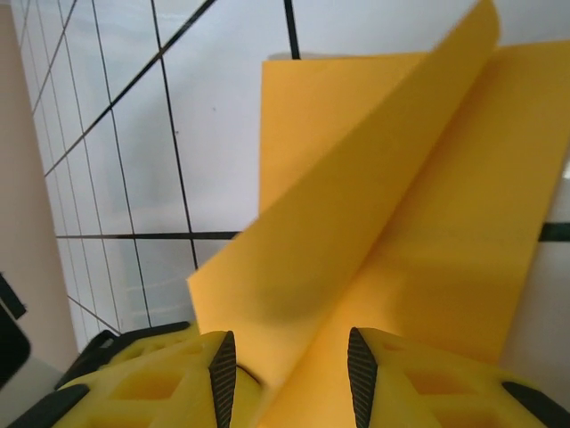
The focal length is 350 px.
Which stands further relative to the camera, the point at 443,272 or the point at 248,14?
the point at 248,14

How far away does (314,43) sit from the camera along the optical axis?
0.356 ft

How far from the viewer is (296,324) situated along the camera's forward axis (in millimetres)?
108

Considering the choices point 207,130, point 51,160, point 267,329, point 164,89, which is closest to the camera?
point 267,329

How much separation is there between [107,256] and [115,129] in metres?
0.139

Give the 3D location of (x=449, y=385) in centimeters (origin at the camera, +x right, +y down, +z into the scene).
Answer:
(3.2, 3.2, 6.7)

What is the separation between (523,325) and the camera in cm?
7.7

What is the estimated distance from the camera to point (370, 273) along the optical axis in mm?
106

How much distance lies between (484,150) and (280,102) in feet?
0.230

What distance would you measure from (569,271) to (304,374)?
9.7 cm

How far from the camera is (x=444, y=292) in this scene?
0.090 meters

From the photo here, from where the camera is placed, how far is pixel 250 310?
111 millimetres

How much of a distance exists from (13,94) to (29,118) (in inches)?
1.63

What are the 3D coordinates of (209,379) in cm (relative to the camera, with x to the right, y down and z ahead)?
(-1.5, 3.1, 6.8)

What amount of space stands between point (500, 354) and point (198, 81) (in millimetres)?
156

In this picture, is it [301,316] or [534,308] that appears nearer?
[534,308]

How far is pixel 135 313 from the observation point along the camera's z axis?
0.301m

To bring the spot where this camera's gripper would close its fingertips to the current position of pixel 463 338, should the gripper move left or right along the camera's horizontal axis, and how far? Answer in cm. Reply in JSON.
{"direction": "right", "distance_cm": 4.3}

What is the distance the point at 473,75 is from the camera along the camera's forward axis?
7.5cm

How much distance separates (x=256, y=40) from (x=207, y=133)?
0.169 feet

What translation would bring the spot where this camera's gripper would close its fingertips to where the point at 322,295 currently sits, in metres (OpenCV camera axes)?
(0.009, -0.011, 0.011)

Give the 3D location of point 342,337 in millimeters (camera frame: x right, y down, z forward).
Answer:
(19, 40, 118)

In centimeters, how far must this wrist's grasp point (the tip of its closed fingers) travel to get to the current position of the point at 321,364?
4.2

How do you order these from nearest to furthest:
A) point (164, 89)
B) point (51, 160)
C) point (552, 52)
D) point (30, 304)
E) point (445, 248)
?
point (552, 52) < point (445, 248) < point (164, 89) < point (51, 160) < point (30, 304)

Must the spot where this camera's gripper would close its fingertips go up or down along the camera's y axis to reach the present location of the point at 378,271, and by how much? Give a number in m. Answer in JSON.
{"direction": "up", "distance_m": 0.019}

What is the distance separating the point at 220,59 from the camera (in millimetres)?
147
